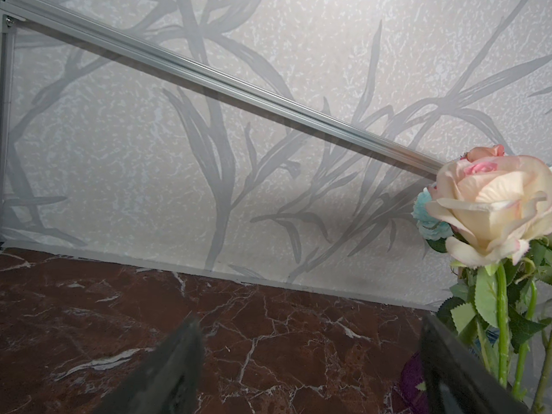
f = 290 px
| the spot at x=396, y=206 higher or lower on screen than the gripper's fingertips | Higher. |
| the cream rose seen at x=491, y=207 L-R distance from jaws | 10.6cm right. |
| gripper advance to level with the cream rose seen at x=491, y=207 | 7.5cm. |
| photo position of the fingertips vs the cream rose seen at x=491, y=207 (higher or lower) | Lower. |
